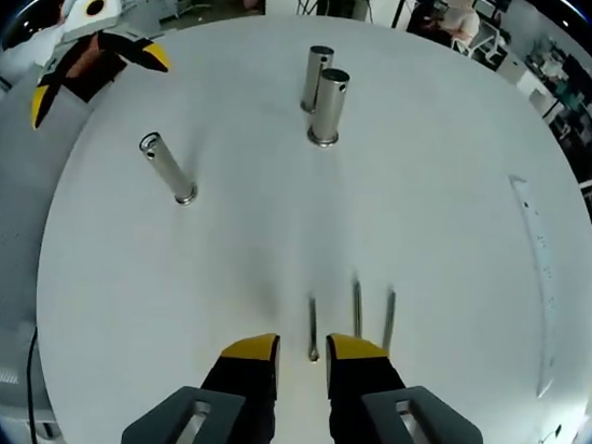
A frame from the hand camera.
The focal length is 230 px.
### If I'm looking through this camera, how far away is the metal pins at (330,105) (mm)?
144mm

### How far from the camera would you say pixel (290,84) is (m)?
0.216m

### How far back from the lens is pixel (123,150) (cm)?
17.6cm

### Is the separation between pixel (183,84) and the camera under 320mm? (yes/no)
yes

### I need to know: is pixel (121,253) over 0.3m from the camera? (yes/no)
no

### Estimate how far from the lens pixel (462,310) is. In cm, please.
13.2cm

